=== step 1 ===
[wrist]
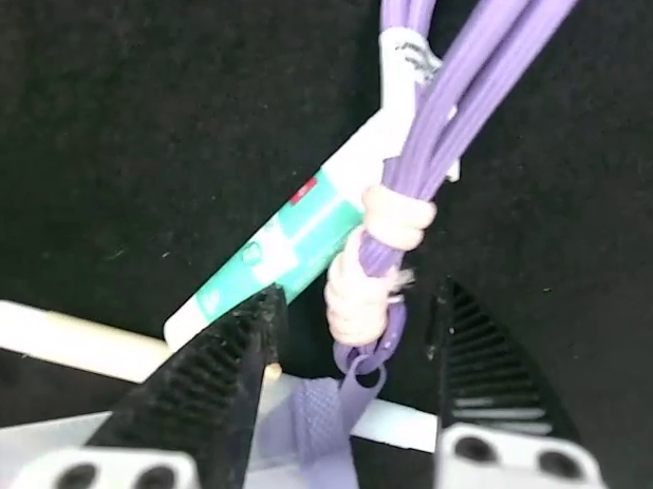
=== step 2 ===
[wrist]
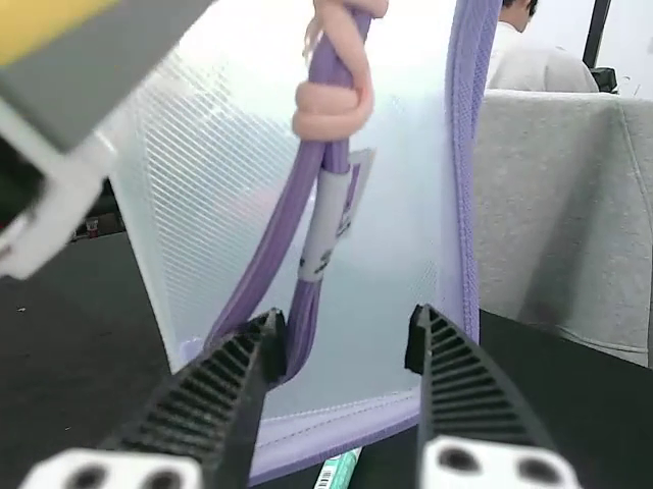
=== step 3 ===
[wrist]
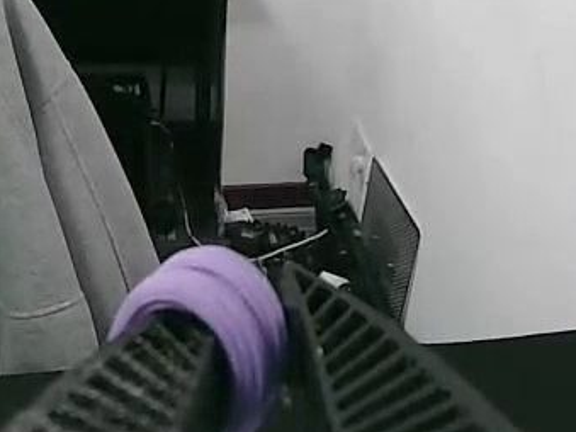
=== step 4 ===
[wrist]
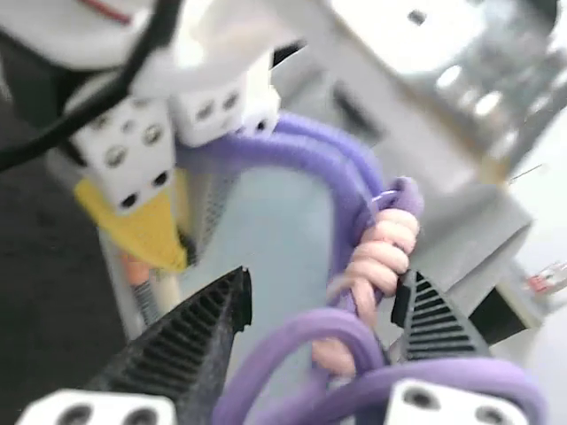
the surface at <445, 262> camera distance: 0.68 m
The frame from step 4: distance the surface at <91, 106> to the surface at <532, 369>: 1.84 m
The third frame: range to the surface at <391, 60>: 1.43 m
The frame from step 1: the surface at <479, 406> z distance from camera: 0.09 m
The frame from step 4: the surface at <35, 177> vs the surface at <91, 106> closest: the surface at <91, 106>
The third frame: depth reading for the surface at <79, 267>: 0.78 m
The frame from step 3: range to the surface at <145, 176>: 1.94 m
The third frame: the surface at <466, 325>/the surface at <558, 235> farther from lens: the surface at <466, 325>
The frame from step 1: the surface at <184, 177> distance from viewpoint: 0.12 m
